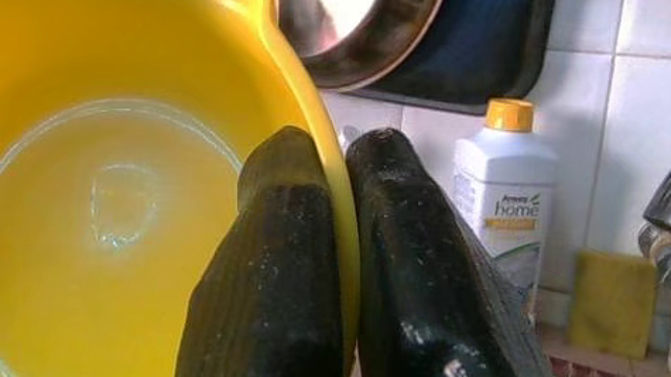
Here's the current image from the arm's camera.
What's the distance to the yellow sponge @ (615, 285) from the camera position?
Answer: 52.4 cm.
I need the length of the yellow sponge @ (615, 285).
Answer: 9.3 cm.
